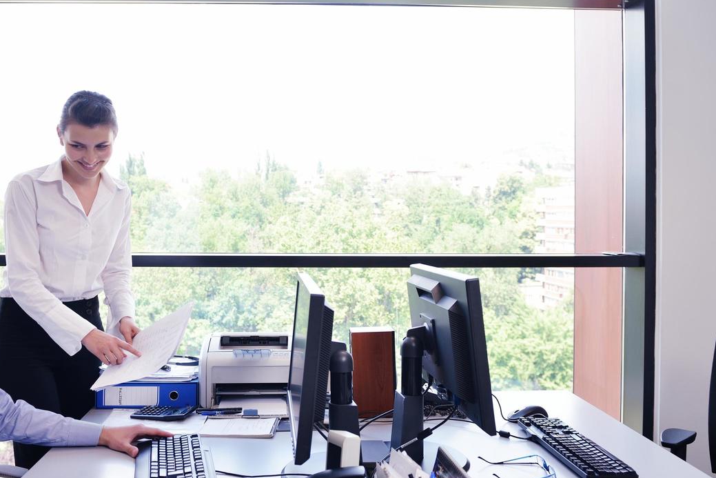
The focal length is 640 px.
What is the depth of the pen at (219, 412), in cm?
200.4
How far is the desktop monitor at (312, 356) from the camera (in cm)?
131.6
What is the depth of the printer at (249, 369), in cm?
210.0
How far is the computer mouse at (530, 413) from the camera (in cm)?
196.6
